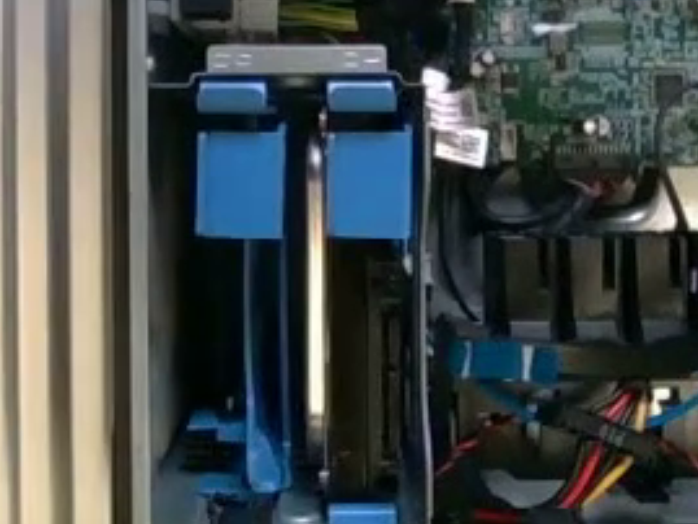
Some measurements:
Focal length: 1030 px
The distance separating the surface at (548, 255) and the surface at (452, 97) is roughly 59 mm.
The distance separating the surface at (367, 258) and the surface at (55, 188) is roughly 197 mm.
The distance separating the surface at (271, 214) and the surface at (156, 211) is roughly 28 mm.
The scene depth at the surface at (548, 255) is 321 mm.
Measured from the camera, the surface at (367, 258) is 260 mm away.
The depth of the surface at (265, 457) is 281 mm.
Of the two, the surface at (452, 97) and the surface at (55, 188), the one nearest the camera is the surface at (452, 97).
